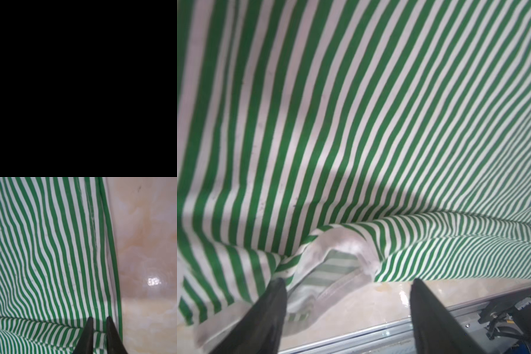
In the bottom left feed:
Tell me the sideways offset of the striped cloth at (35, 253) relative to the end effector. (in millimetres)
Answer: left 76 millimetres
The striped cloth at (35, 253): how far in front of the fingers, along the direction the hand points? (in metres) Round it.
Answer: 0.05 metres
